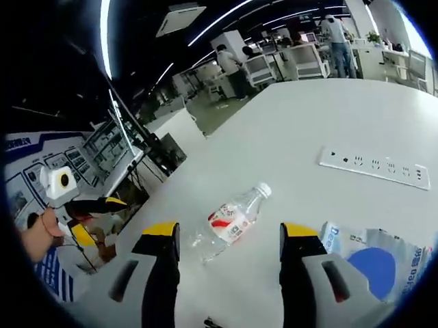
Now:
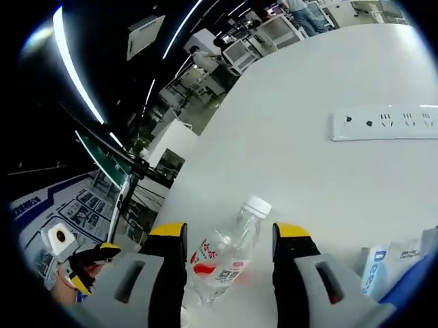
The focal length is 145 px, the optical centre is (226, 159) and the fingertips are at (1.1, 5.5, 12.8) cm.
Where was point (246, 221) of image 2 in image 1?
[255, 195]
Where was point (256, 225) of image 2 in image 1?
[260, 201]
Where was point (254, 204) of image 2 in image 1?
[262, 187]
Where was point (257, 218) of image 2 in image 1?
[262, 196]
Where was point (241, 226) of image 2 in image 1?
[252, 198]
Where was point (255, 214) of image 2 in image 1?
[261, 193]
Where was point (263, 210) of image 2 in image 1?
[266, 191]
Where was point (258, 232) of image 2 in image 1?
[258, 208]
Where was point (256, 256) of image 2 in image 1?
[257, 223]
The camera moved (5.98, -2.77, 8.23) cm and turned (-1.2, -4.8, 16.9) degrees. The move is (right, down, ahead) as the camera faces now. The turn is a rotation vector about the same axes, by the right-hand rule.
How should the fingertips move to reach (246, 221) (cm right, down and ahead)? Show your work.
Same point in image 1: (255, 195)
Lens distortion: too large to triangulate
Estimated depth ~ 13.9 cm
Right of the camera ~ 2.0 cm
Down from the camera ~ 6.4 cm
Offset = (right, down, depth) - fingertips = (2.0, 6.4, 13.9) - (1.1, 5.5, 12.8) = (0.9, 0.9, 1.1) cm
Between the fingers? maybe
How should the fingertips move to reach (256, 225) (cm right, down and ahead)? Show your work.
Same point in image 1: (260, 201)
Lens distortion: too large to triangulate
Estimated depth ~ 14.1 cm
Right of the camera ~ 3.2 cm
Down from the camera ~ 7.1 cm
Offset = (right, down, depth) - fingertips = (3.2, 7.1, 14.1) - (1.1, 5.5, 12.8) = (2.1, 1.6, 1.3) cm
Between the fingers? maybe
